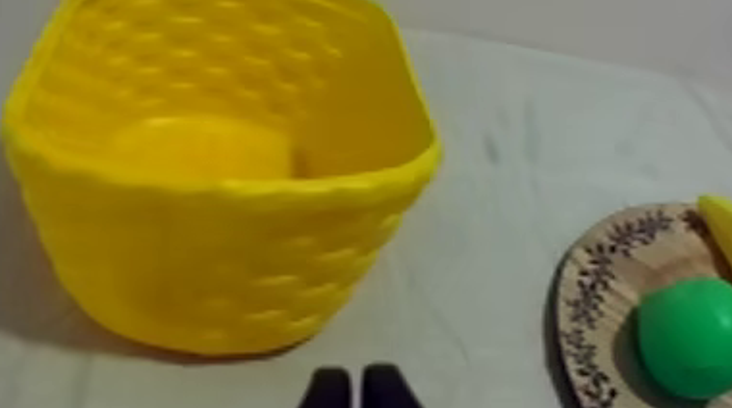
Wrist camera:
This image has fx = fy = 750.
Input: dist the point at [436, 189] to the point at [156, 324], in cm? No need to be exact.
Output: 23
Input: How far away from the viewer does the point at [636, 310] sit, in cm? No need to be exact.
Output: 43
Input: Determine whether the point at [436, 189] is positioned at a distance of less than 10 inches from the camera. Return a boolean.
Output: false
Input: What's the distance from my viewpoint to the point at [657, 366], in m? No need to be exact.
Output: 0.37
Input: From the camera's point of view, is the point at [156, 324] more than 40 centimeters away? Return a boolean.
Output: false
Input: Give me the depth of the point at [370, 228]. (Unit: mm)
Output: 312
